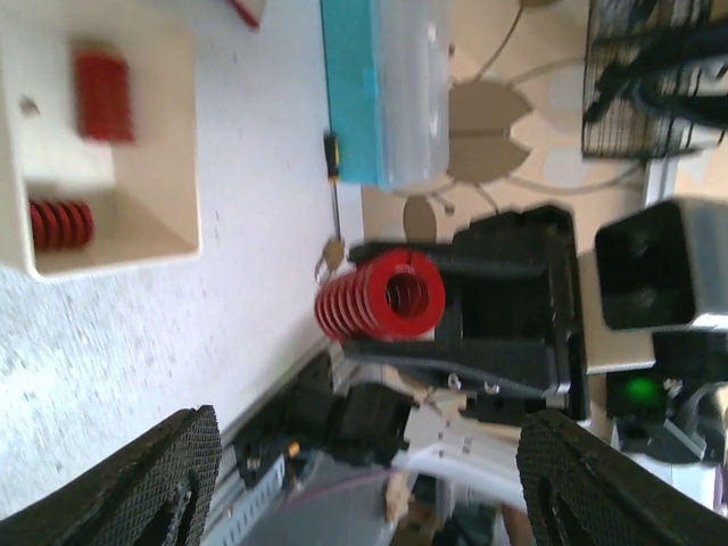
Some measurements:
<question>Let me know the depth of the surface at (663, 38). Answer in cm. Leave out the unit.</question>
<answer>45.0</answer>
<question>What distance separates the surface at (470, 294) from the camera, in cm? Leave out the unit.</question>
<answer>19.0</answer>
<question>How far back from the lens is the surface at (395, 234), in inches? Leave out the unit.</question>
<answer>29.6</answer>
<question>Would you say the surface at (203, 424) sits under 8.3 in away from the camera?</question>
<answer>Yes</answer>
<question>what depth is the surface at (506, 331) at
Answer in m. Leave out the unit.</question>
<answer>0.180</answer>
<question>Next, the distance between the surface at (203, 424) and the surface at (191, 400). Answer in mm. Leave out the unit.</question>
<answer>334</answer>
